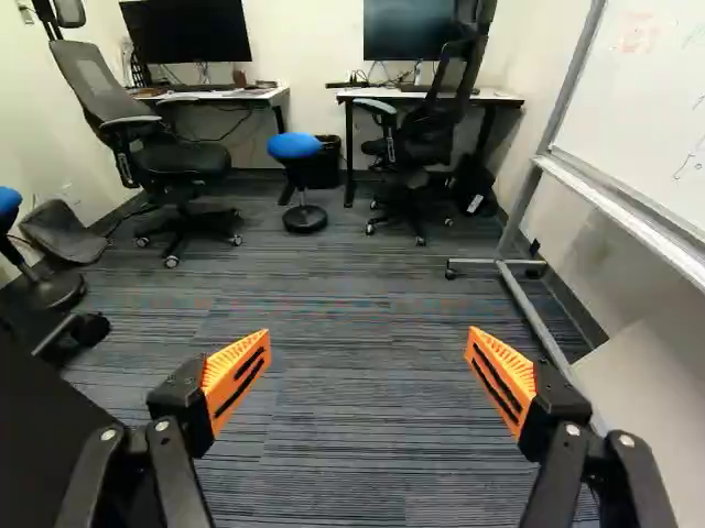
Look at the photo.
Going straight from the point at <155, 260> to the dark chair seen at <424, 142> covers 1.76 m.
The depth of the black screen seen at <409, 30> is 1.63 m.
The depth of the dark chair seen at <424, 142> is 1.48 m.
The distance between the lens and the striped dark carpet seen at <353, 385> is 1.01 m.
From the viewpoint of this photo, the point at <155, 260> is 1.59 m away.
